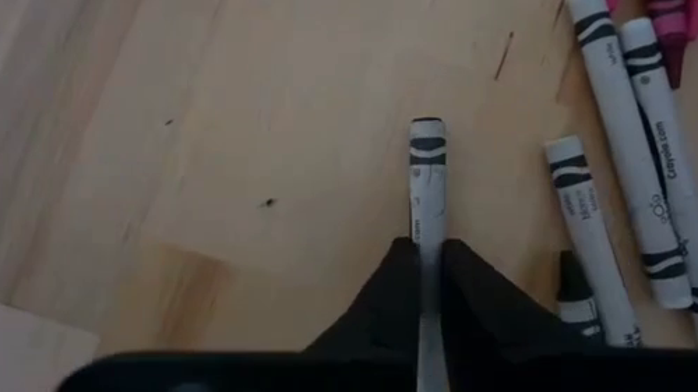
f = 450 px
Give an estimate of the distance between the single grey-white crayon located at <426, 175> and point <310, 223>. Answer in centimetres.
3.1 cm
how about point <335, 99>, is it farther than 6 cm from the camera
yes
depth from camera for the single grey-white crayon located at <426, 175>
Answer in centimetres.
10.7 cm or so.
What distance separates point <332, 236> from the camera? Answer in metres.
0.112 m or so.
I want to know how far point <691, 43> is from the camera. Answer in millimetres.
I'd say 109 mm.
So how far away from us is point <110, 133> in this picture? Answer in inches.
I'd say 4.6 in.
